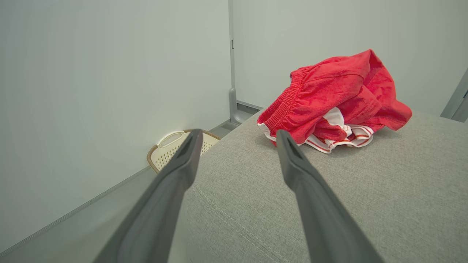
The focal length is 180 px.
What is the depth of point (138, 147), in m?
0.624
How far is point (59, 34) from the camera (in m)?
0.381
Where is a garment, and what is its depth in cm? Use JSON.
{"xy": [332, 98], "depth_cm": 26.8}
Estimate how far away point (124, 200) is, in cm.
61.4
